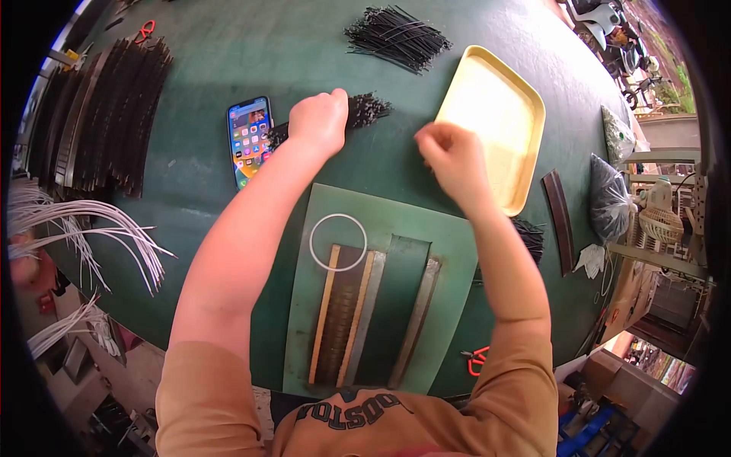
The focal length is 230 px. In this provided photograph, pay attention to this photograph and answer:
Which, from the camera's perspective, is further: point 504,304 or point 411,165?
point 411,165

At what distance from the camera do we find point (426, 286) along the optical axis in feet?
1.205

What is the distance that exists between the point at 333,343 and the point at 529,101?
622 mm

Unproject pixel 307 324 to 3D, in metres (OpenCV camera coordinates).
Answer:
(-0.089, 0.161, 0.344)

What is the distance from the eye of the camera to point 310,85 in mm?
317

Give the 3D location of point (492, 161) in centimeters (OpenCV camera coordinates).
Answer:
(23.2, -11.2, 36.6)

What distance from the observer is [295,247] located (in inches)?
13.20

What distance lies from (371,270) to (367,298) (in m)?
0.046

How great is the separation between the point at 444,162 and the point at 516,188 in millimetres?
254

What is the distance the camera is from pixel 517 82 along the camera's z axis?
349mm

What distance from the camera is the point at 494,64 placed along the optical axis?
1.099 ft

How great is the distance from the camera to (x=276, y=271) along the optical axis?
33.5 centimetres

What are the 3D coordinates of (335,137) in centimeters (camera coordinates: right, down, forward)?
(-3.4, -10.4, 26.9)

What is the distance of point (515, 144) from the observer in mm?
371

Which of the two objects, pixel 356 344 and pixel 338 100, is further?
pixel 356 344

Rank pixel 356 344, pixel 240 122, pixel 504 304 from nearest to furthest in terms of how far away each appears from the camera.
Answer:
pixel 504 304 < pixel 240 122 < pixel 356 344

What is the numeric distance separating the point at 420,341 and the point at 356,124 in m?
0.375

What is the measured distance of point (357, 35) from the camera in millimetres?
307

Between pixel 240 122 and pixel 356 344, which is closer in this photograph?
pixel 240 122

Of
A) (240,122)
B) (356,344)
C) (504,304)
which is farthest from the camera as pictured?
(356,344)

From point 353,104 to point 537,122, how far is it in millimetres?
399

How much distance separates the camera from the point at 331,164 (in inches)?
13.37

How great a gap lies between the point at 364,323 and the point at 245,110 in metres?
0.389
